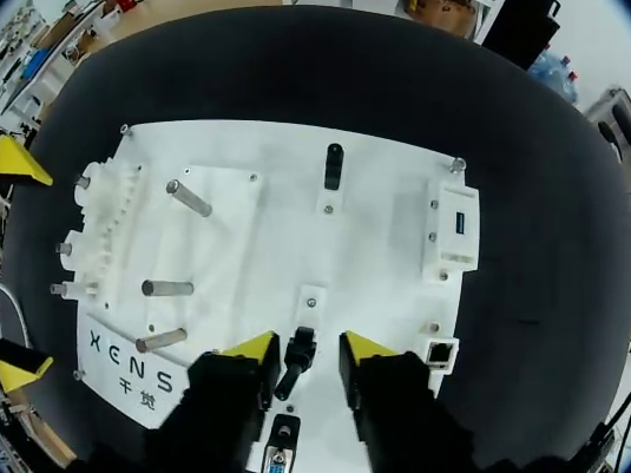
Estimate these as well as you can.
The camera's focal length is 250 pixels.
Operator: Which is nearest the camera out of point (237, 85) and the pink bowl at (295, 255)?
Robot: not in the image
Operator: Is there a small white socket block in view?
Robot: yes
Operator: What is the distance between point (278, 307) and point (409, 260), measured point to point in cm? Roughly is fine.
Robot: 8 centimeters
